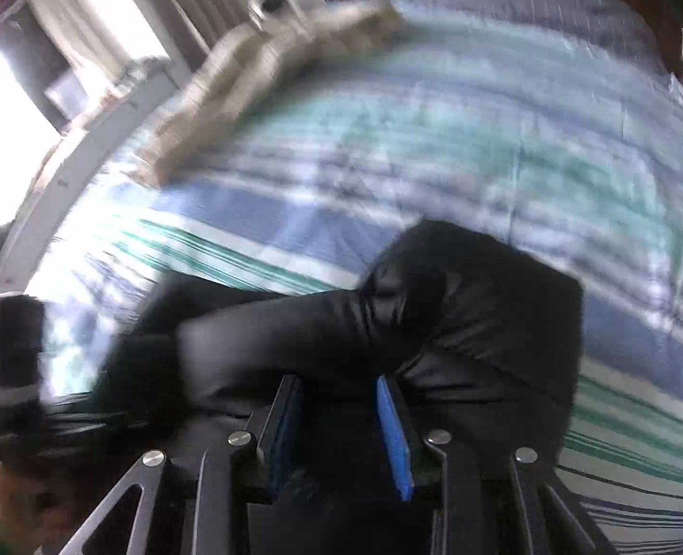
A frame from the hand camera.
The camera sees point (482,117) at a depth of 11.3 inches.
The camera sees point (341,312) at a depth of 4.6 inches.
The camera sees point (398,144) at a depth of 10.9 inches.
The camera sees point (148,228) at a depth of 11.8 inches.
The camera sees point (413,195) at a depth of 9.6 inches.
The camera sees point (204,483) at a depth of 2.0 inches.
